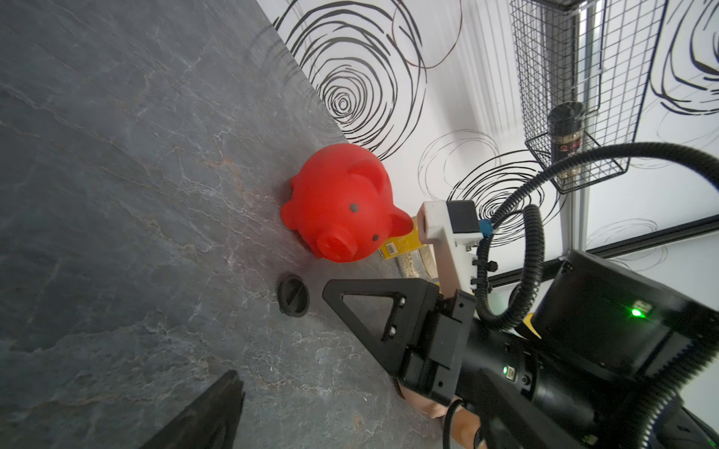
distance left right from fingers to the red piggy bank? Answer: Left: 12 millimetres.
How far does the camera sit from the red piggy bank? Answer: 212 millimetres.
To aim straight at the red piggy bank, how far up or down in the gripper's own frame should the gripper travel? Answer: Up: 1 millimetre.
